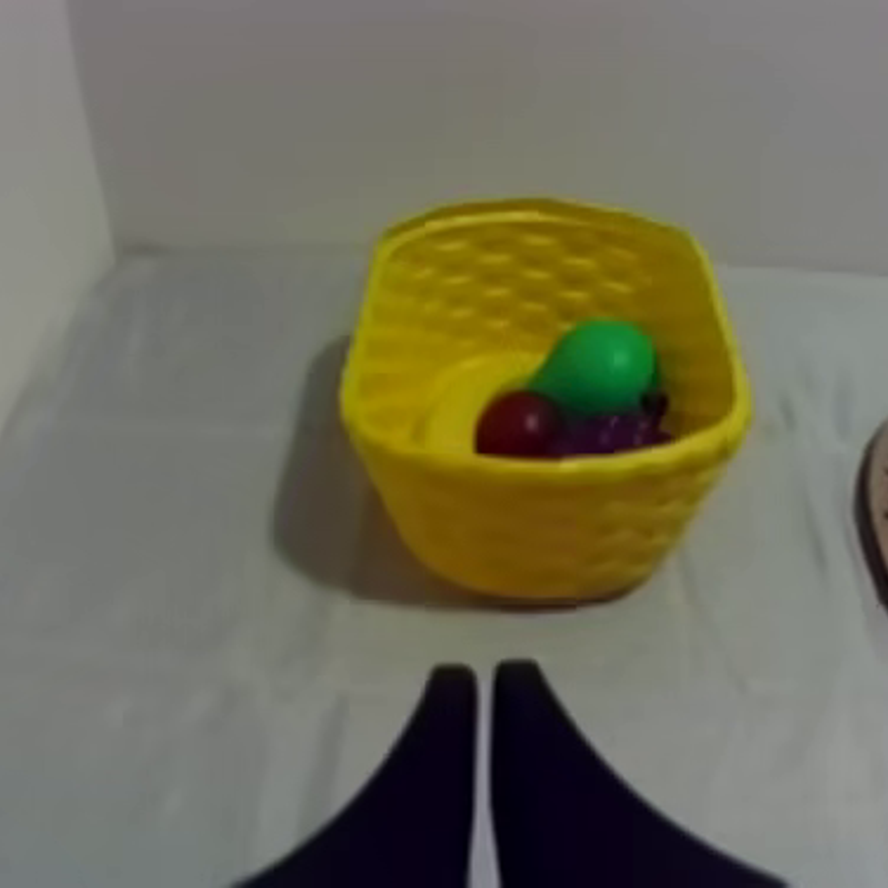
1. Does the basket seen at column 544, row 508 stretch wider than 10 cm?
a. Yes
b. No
a
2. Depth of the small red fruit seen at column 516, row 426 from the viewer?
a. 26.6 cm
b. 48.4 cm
b
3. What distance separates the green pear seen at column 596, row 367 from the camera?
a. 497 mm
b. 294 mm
a
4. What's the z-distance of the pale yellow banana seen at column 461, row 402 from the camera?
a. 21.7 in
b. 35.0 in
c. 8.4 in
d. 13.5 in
a
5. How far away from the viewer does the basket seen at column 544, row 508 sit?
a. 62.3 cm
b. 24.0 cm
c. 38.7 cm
c
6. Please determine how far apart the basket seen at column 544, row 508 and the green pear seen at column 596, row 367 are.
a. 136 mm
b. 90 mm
a
